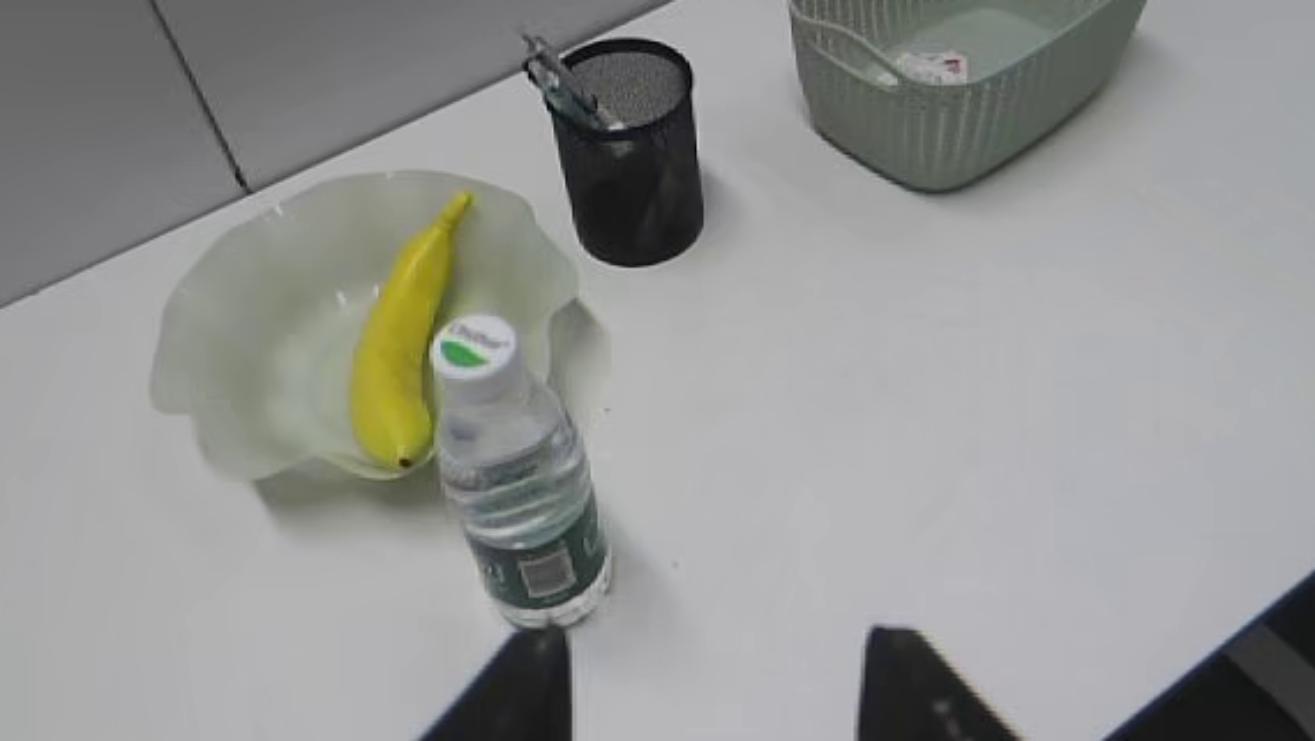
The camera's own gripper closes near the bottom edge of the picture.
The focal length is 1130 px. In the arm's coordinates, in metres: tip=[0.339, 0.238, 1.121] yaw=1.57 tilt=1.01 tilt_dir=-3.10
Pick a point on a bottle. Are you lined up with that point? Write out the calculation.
Bottle: at (520, 478)
Where the gripper would land if lowered straight down: below the image
Error right in the image ≈ -0.084 m
Error up in the image ≈ 0.184 m
Image right, in the arm's axes = (cos(yaw), sin(yaw)) = (cos(1.57), sin(1.57)) = (0.001, 1.000)
Image up, in the arm's axes = (-sin(yaw), cos(yaw)) = (-1.000, 0.001)
Move = error right × image right + error up × image up = -0.084 × (0.001, 1.000) + 0.184 × (-1.000, 0.001) = (-0.184, -0.084) m
New position = tip + move = (0.339, 0.238) + (-0.184, -0.084) = (0.155, 0.154) m
Distance to move = √((-0.184)² + (-0.084)²) = 0.202 m
Lined up (within 0.02 m)? 0.202 ≥ 0.02, so no
